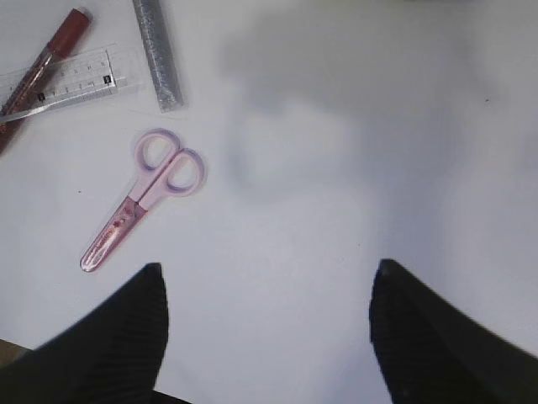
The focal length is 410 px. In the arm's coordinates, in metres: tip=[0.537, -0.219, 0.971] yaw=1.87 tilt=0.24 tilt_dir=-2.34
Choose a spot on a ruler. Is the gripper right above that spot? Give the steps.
Ruler: pixel (59, 84)
Spot straight below the gripper: (291, 168)
Gap right in the image ≈ -0.161 m
Gap up in the image ≈ 0.058 m
Image right, in the arm's axes = (cos(yaw), sin(yaw)) = (cos(1.87), sin(1.87)) = (-0.295, 0.956)
Image up, in the arm's axes = (-sin(yaw), cos(yaw)) = (-0.956, -0.295)
Move = gap right * image right + gap up * image up = -0.161 * (-0.295, 0.956) + 0.058 * (-0.956, -0.295) = (-0.008, -0.171) m
Target = tip + move = (0.537, -0.219) + (-0.008, -0.171) = (0.529, -0.390) m
Distance to move = sqrt((-0.008)^2 + (-0.171)^2) = 0.171 m
Lined up (within 0.02 m)? 0.171 >= 0.02, so no
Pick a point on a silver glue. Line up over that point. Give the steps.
Silver glue: pixel (157, 55)
Spot straight below the gripper: (291, 168)
Gap right in the image ≈ -0.090 m
Gap up in the image ≈ 0.077 m
Image right, in the arm's axes = (cos(yaw), sin(yaw)) = (cos(1.87), sin(1.87)) = (-0.295, 0.956)
Image up, in the arm's axes = (-sin(yaw), cos(yaw)) = (-0.956, -0.295)
Move = gap right * image right + gap up * image up = -0.090 * (-0.295, 0.956) + 0.077 * (-0.956, -0.295) = (-0.047, -0.109) m
Target = tip + move = (0.537, -0.219) + (-0.047, -0.109) = (0.490, -0.328) m
Distance to move = sqrt((-0.047)^2 + (-0.109)^2) = 0.119 m
Already lined up (within 0.02 m)? 0.119 >= 0.02, so no
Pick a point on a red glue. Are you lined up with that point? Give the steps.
Red glue: pixel (42, 68)
Spot straight below the gripper: (291, 168)
Gap right in the image ≈ -0.173 m
Gap up in the image ≈ 0.068 m
Image right, in the arm's axes = (cos(yaw), sin(yaw)) = (cos(1.87), sin(1.87)) = (-0.295, 0.956)
Image up, in the arm's axes = (-sin(yaw), cos(yaw)) = (-0.956, -0.295)
Move = gap right * image right + gap up * image up = -0.173 * (-0.295, 0.956) + 0.068 * (-0.956, -0.295) = (-0.014, -0.185) m
Target = tip + move = (0.537, -0.219) + (-0.014, -0.185) = (0.523, -0.404) m
Distance to move = sqrt((-0.014)^2 + (-0.185)^2) = 0.186 m
Lined up (within 0.02 m)? 0.186 >= 0.02, so no
